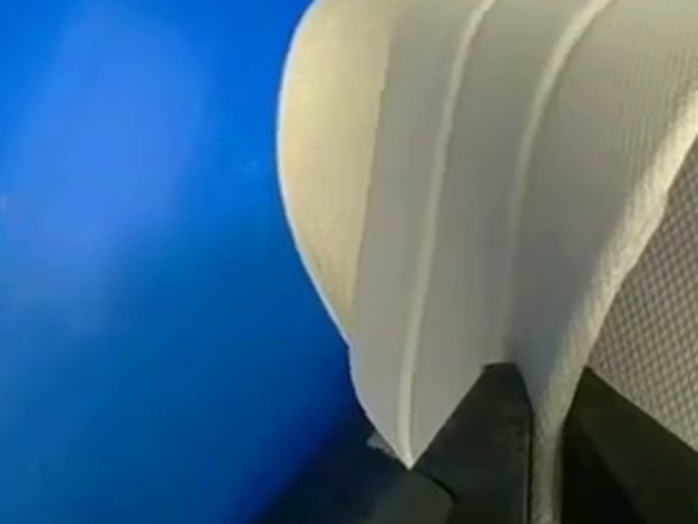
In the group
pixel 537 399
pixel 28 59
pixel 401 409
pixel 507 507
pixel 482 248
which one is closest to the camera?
pixel 507 507

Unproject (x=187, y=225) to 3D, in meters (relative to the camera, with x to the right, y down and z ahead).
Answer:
(-0.080, -0.019, 0.434)

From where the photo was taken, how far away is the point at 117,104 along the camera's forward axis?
16.74 inches

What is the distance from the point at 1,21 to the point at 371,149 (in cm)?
30.9

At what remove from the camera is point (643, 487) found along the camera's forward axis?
0.223 feet

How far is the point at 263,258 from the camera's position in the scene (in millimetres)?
446

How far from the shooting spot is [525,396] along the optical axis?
0.09m

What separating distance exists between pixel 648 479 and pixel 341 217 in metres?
0.10

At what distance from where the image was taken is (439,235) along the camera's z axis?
5.20 inches

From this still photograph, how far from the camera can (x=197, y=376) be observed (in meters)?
0.43

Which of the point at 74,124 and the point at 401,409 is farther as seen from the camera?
the point at 74,124

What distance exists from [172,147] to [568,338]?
0.36 meters

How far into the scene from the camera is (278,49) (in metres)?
0.46

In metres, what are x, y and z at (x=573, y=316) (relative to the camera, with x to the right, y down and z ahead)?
(0.027, 0.007, 0.097)

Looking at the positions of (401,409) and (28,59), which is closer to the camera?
(401,409)

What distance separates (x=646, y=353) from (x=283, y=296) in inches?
12.67

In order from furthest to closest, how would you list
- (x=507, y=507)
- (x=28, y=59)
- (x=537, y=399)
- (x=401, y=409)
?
(x=28, y=59)
(x=401, y=409)
(x=537, y=399)
(x=507, y=507)

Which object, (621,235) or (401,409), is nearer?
(621,235)

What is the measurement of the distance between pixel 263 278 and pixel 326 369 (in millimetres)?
60

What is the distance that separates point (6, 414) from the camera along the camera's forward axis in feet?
1.31

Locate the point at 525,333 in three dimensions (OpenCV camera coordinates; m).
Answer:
(0.024, 0.010, 0.107)

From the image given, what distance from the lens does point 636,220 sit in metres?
0.09

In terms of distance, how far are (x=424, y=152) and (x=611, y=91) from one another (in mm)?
40
